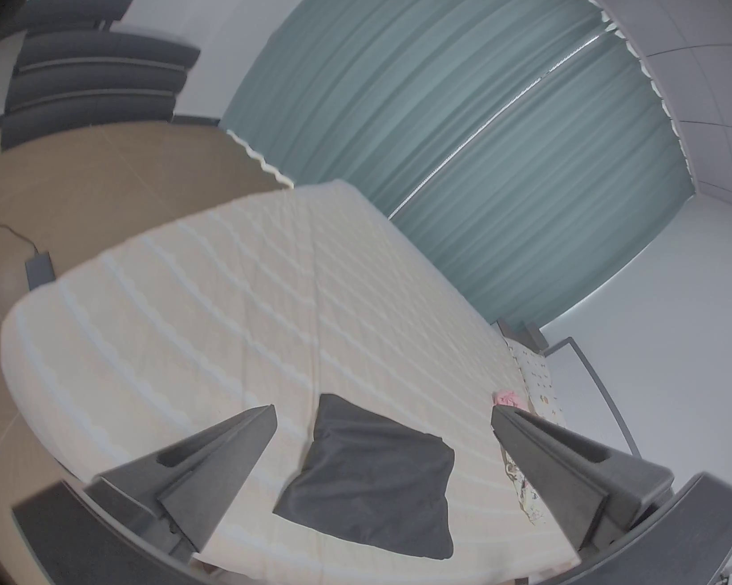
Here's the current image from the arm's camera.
Estimate the camera's range to the point at (354, 366). Give it in cm. -> Somewhere near 44 centimeters.
What's the distance from my viewpoint to the point at (487, 315), in cm? -> Its depth is about 190 centimeters.
What's the 3D distance the point at (246, 239) to the point at (466, 256), in cm? -> approx 160 centimeters
Judging from the image, how far is the point at (482, 230) from the point at (294, 341), in cm? -> Roughly 161 centimeters in a straight line.
Under 80 centimeters from the camera, the point at (294, 341)? (yes/no) -> Yes
Say whether the point at (549, 320) is located less than 400 centimeters from the camera that shot this. (yes/no) -> Yes
Does the point at (482, 230) or the point at (246, 239) sit farther from the camera? -> It would be the point at (482, 230).
How much distance separates the camera from the point at (466, 256), in cm? -> About 167 centimeters.
